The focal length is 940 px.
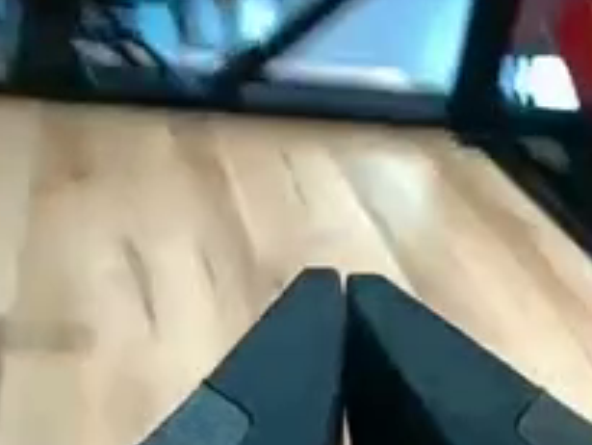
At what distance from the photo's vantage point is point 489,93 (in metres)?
0.779

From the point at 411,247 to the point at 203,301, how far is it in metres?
0.157

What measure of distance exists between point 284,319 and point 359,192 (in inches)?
21.75

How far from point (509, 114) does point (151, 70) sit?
303 mm

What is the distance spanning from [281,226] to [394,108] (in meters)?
0.259

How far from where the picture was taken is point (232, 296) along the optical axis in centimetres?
48.4

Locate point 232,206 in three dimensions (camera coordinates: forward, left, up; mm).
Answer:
(586, 40, 11)

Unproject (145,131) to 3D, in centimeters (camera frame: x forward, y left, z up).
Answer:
(67.9, 11.0, 6.7)

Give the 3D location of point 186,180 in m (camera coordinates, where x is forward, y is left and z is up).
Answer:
(0.613, 0.072, 0.028)

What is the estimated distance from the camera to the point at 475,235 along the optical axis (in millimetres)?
608

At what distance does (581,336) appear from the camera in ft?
1.672

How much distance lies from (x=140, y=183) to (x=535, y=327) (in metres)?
0.256

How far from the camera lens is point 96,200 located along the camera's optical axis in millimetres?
563

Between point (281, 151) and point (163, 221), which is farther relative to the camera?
point (281, 151)

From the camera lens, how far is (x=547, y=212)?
666 millimetres

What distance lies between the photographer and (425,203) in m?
0.645

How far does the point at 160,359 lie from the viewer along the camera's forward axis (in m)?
0.421

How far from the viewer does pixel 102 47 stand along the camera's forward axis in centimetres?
73.4

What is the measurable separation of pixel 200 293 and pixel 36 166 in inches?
6.96
